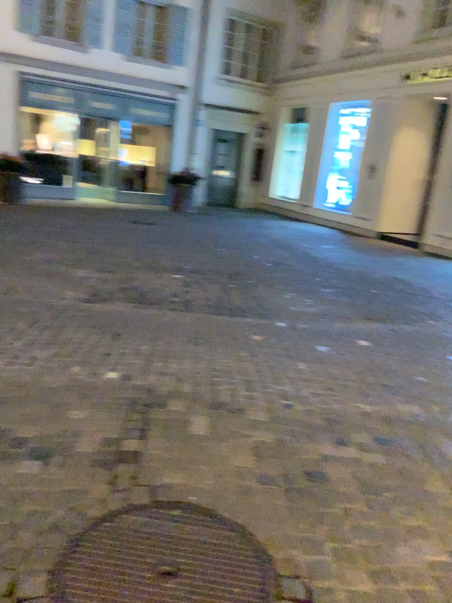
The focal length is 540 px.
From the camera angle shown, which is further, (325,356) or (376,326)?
(376,326)

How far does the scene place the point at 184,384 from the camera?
125 inches

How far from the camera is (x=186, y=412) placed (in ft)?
9.35

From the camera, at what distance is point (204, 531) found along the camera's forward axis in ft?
6.53

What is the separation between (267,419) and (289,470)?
456mm

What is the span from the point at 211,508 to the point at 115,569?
0.46m

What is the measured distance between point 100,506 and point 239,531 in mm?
541

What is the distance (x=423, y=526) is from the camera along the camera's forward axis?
2.15 m

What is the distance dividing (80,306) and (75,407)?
1890 mm

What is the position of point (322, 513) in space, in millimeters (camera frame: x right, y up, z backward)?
(385, -844, -2152)

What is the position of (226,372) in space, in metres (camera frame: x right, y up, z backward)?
(0.01, -0.45, -3.43)

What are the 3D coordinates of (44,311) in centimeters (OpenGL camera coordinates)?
(-145, -8, -428)

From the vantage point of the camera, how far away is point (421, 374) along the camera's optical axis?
3.75 m

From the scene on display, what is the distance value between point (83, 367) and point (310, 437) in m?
1.44

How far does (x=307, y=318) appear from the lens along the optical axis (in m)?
4.86

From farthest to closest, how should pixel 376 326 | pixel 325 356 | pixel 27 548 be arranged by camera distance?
pixel 376 326, pixel 325 356, pixel 27 548

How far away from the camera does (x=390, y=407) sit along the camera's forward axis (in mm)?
3164

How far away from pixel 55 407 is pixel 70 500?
2.46 ft

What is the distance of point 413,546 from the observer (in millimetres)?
2025

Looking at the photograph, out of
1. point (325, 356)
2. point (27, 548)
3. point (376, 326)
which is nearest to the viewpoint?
point (27, 548)

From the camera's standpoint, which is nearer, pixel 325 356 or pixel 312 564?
pixel 312 564

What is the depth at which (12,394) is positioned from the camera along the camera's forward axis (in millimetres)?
2807
